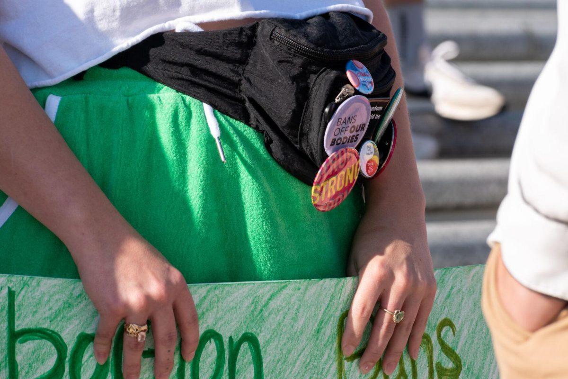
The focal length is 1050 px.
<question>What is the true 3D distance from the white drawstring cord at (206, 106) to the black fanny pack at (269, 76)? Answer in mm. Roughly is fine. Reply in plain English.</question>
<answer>The real-world distance between the white drawstring cord at (206, 106) and the black fanny pack at (269, 76) is approximately 64 millimeters.</answer>
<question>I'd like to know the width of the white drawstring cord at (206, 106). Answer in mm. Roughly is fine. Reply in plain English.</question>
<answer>From the image, the width of the white drawstring cord at (206, 106) is estimated at 6 millimeters.</answer>
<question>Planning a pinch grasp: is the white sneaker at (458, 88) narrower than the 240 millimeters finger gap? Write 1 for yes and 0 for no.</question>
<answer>1</answer>
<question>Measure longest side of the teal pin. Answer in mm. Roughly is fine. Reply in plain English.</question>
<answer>Measured end to end, the teal pin is approximately 59 millimeters.</answer>
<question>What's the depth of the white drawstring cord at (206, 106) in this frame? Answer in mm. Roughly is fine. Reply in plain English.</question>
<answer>The white drawstring cord at (206, 106) appears at a camera distance of 950 millimeters.</answer>
